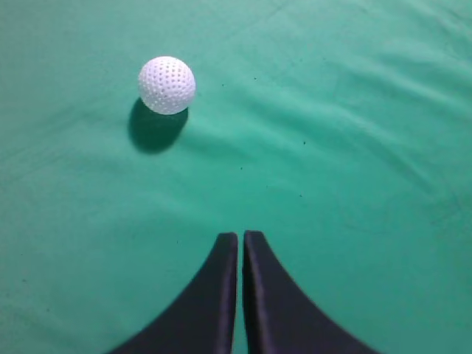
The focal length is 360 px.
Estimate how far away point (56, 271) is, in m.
0.245
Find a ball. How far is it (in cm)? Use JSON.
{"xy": [166, 80], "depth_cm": 24.4}
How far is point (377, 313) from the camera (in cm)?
25.8
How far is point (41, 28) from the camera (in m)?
0.285
